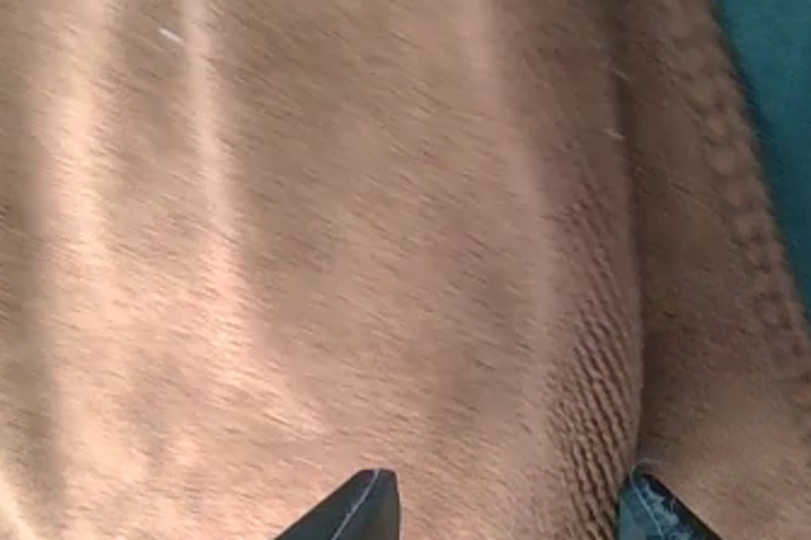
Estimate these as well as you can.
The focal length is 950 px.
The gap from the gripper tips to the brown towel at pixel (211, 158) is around seven centimetres.
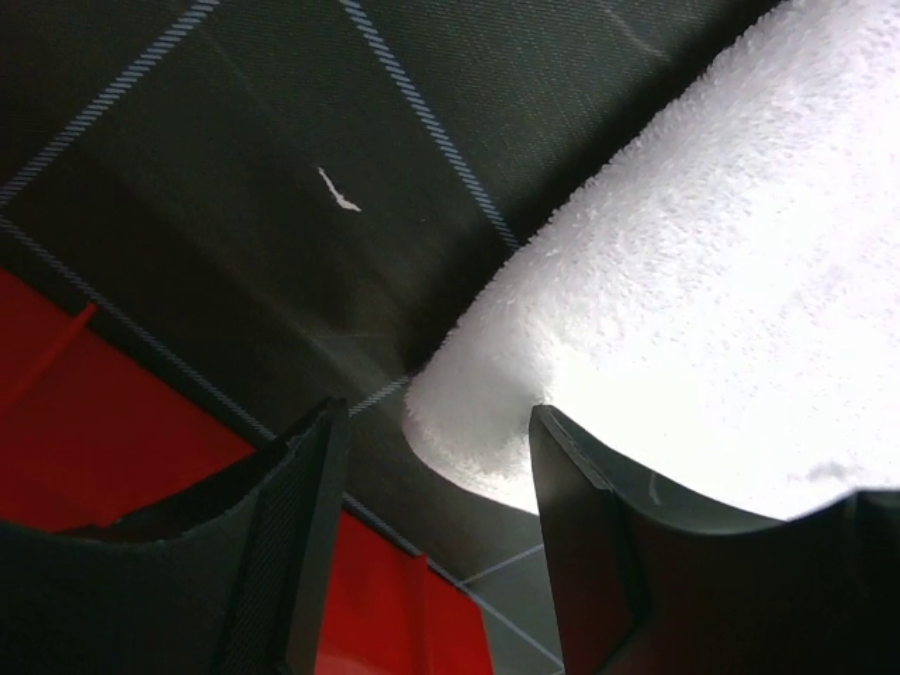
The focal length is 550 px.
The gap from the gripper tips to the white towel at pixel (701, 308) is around seven centimetres.
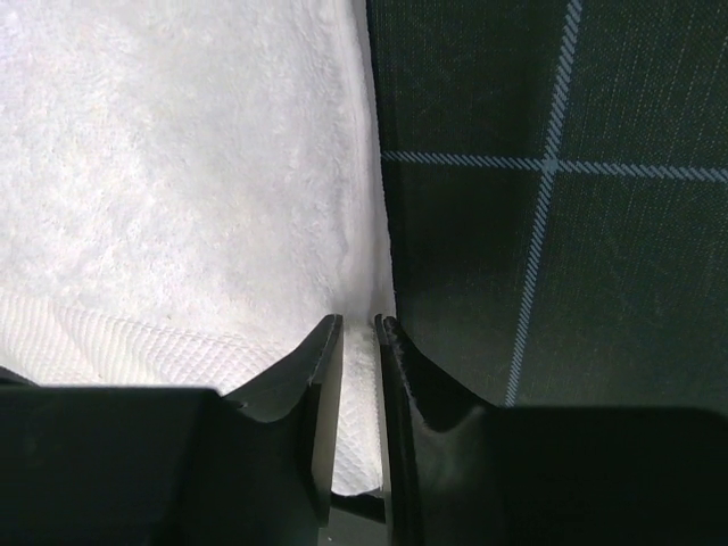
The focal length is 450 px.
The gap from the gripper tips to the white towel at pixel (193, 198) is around seven centimetres.
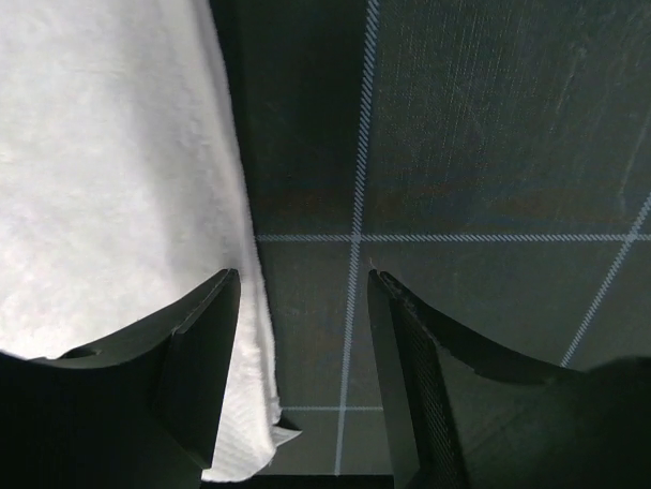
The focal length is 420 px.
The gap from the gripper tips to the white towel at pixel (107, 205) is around seven centimetres.
